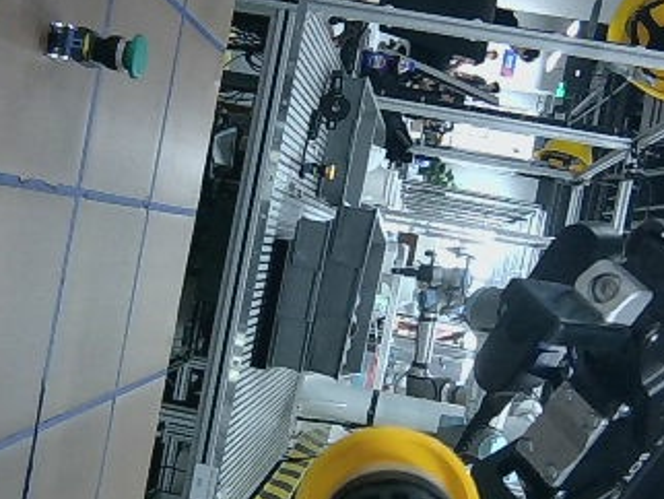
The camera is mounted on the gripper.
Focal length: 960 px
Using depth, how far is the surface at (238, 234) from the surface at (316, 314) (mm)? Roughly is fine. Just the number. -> 392
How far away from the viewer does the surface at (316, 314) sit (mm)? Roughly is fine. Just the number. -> 2251
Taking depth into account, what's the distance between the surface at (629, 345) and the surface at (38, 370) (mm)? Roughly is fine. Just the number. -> 716
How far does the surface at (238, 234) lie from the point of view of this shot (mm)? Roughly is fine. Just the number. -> 1942
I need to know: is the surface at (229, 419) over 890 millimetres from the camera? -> Yep
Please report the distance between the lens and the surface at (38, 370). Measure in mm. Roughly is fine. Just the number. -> 926
